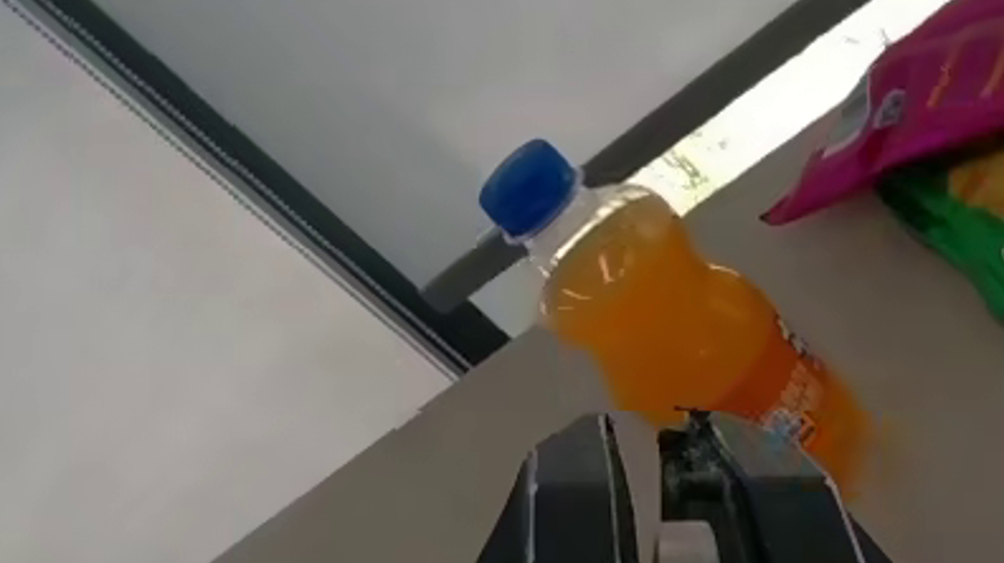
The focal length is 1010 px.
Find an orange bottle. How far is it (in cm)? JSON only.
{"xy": [678, 330], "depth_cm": 31.4}
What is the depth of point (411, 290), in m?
0.81
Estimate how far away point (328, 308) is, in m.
0.85
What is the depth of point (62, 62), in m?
0.75
